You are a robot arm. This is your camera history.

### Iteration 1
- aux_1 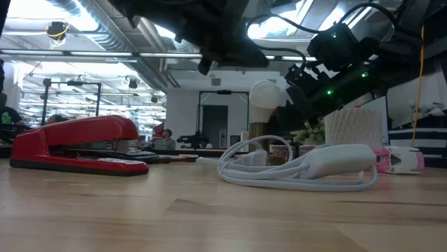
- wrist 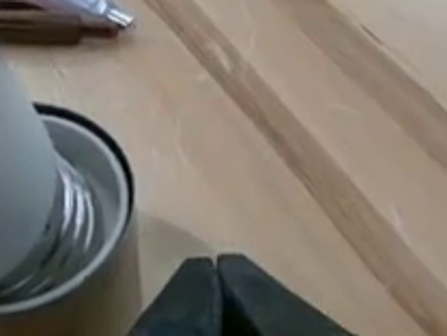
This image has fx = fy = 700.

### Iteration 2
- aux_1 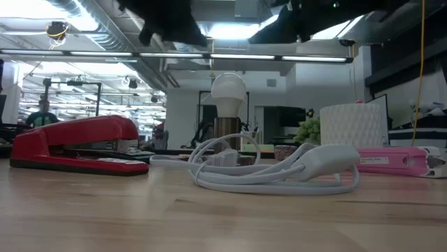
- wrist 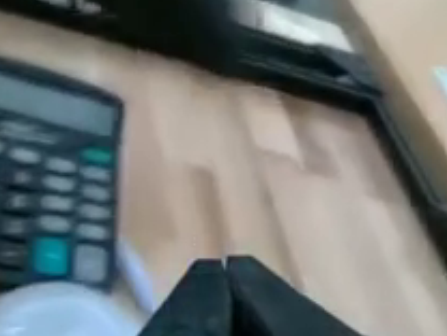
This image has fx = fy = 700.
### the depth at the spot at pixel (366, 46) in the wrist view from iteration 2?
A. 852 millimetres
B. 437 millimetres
A

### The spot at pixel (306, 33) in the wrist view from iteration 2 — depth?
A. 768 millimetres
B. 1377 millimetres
A

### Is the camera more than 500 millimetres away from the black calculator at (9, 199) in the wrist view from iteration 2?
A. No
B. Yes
A

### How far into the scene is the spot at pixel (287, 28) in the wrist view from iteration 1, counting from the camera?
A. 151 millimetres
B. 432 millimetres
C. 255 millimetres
C

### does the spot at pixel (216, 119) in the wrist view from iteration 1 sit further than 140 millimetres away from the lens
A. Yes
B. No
A

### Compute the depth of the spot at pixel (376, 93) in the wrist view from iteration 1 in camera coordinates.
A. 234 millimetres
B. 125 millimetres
A

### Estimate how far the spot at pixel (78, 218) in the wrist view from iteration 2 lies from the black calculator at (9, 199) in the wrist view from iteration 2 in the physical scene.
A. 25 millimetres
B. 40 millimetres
B

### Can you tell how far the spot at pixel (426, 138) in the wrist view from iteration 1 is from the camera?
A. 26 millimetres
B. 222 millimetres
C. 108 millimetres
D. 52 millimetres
B

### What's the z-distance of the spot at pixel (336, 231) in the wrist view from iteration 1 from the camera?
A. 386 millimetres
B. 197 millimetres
B

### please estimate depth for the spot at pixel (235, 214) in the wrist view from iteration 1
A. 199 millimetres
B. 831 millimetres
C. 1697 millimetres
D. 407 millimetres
A

